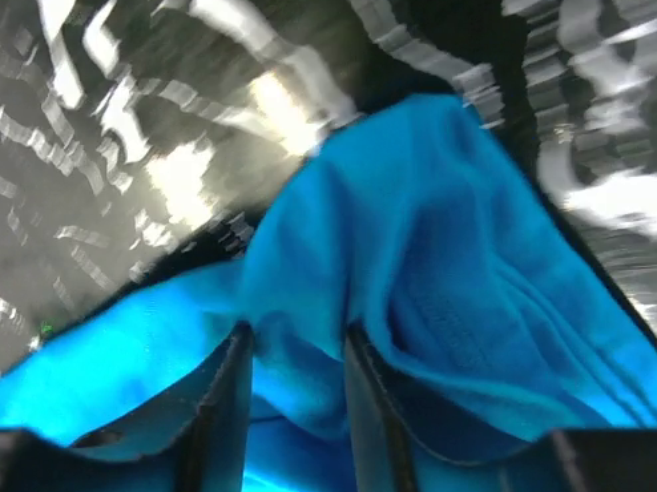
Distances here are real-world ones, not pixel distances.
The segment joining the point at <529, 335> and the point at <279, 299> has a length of 63 mm.
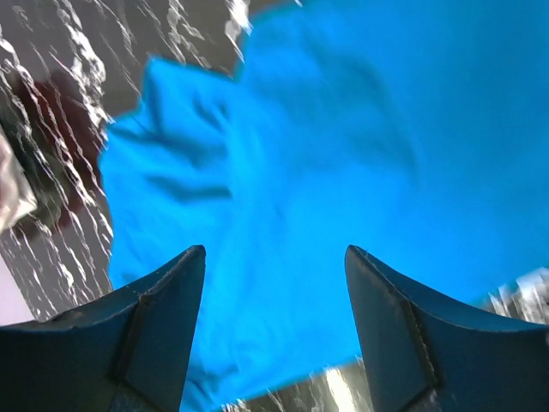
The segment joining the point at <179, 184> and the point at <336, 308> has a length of 184 mm.
